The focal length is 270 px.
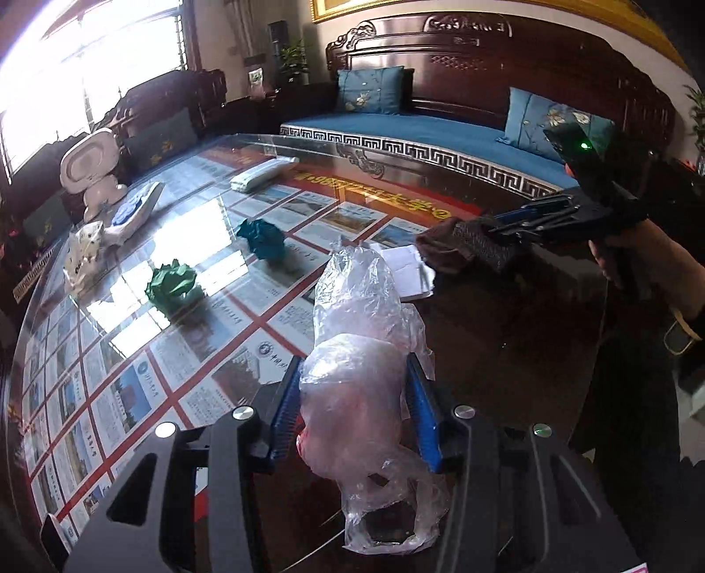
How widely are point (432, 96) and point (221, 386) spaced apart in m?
1.613

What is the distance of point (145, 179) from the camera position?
0.770 metres

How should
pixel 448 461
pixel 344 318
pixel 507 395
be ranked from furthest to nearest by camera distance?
pixel 507 395
pixel 344 318
pixel 448 461

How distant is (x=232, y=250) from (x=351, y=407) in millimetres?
279

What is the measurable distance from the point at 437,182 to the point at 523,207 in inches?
6.92

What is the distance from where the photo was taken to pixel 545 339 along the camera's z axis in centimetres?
18.7

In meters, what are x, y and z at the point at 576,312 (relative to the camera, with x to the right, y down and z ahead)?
(0.220, 0.018, 0.200)

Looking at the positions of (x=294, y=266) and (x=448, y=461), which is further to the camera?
(x=294, y=266)

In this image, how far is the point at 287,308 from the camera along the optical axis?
237 millimetres

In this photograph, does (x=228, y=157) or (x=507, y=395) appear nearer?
(x=507, y=395)

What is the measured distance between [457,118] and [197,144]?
5.539 feet

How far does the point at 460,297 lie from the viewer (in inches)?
9.02

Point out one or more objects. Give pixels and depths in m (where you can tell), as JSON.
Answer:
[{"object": "teal paper wad", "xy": [262, 238], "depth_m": 0.263}, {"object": "green paper wad", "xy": [174, 282], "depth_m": 0.237}, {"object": "crumpled clear plastic bag", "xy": [361, 335]}, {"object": "glass table", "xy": [507, 353]}]

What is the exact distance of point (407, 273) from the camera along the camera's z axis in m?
0.232

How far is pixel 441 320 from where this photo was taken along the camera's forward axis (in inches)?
8.41

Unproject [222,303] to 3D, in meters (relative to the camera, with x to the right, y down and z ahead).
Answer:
(-0.130, 0.009, 0.248)

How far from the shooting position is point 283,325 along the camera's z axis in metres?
0.224

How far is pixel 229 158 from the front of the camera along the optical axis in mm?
662
